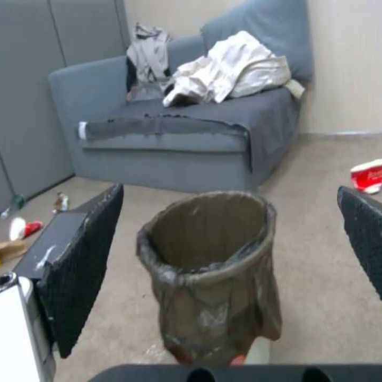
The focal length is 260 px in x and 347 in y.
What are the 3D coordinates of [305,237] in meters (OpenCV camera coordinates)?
(0.372, 0.114, 0.829)

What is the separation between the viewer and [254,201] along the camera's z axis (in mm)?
526

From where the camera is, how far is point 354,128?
56.28 inches

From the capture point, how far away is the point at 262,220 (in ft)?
1.658

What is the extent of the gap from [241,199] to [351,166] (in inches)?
33.76

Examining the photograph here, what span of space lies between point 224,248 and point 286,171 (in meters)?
0.773

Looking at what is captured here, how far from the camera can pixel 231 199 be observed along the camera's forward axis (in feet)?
1.854

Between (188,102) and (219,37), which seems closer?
(188,102)

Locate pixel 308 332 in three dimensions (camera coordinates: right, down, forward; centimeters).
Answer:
(26.1, 23.5, 56.0)

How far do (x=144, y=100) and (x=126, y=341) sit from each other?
138.4 cm

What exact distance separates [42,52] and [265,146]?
1527mm

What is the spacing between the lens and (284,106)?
1234 mm

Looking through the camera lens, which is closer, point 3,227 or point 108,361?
point 108,361

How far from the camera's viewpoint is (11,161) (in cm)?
166.4

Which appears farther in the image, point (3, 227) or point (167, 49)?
point (167, 49)

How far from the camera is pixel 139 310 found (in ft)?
2.417

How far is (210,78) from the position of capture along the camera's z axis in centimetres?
128.4
